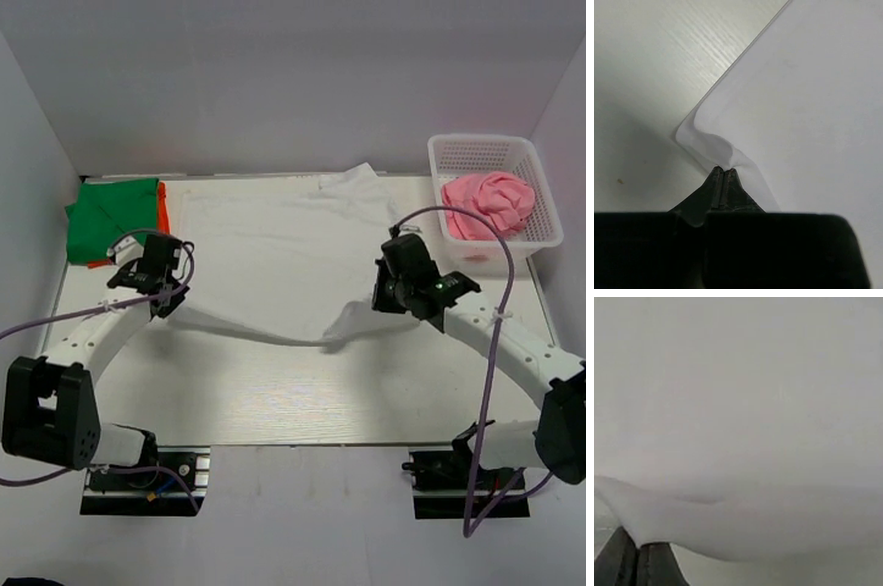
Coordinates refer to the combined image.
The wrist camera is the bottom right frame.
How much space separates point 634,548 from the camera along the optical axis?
125 millimetres

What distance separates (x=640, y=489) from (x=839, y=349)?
0.344 feet

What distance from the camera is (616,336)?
256mm

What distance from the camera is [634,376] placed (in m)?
0.258

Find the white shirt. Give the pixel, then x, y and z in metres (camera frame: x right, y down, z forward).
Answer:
(637,309), at (-0.044, -0.057, 0.254)

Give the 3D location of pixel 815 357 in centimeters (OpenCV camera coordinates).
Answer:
(3.1, -3.5, 25.1)

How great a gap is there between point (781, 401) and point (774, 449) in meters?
0.021

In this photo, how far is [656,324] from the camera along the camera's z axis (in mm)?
254

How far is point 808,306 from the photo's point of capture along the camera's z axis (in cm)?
24.9

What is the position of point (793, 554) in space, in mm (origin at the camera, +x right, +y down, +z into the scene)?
(24, 50, 261)

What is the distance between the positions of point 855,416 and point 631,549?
150 millimetres

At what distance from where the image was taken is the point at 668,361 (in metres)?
0.256

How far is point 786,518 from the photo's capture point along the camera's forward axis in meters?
0.258

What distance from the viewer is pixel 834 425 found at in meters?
0.253

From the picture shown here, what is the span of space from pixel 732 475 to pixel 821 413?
46 millimetres
